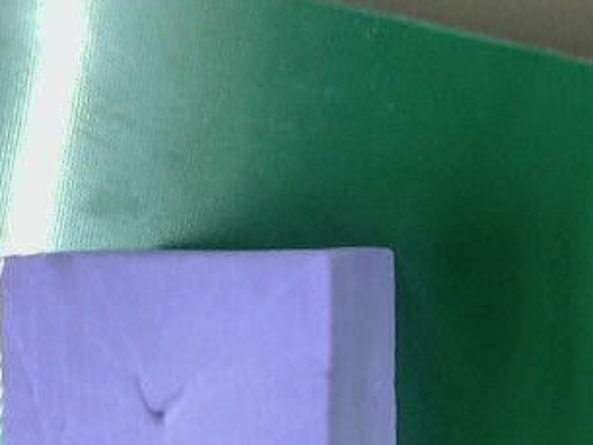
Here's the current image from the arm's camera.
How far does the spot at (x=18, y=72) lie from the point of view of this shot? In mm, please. 216
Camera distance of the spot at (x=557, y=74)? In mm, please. 185
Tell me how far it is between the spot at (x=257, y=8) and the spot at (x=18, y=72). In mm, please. 58
